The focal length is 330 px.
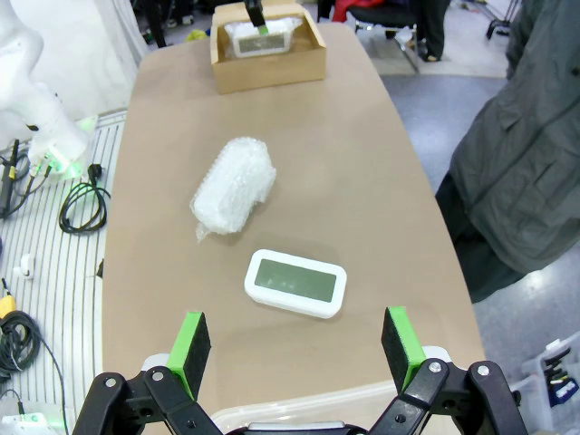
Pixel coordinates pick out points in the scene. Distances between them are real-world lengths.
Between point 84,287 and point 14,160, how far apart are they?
553 millimetres

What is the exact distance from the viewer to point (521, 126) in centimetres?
45.8

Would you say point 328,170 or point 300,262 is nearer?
point 300,262

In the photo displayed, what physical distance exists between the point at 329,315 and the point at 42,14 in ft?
6.339

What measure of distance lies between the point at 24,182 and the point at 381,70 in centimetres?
218.0

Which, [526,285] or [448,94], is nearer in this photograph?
[526,285]

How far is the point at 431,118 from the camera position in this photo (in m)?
1.869

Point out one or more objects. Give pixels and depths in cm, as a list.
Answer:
- grey-green screen [295,282]: 44.4 cm

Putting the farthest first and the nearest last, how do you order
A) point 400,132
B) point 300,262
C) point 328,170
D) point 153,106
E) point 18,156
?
point 18,156 > point 153,106 > point 400,132 > point 328,170 > point 300,262

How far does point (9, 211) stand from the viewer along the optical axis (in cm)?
73.6

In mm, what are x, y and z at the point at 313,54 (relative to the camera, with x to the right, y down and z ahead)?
(48, -357, 631)

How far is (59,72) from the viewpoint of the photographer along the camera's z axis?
4.739 ft

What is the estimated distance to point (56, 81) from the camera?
1.487 meters

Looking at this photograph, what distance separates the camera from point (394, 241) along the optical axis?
0.515 meters

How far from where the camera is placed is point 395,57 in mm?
2166

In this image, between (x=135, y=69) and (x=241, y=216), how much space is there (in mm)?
1923

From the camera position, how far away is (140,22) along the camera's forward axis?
2.464 metres

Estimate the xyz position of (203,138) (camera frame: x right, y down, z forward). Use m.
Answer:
(-0.174, -0.173, 0.632)
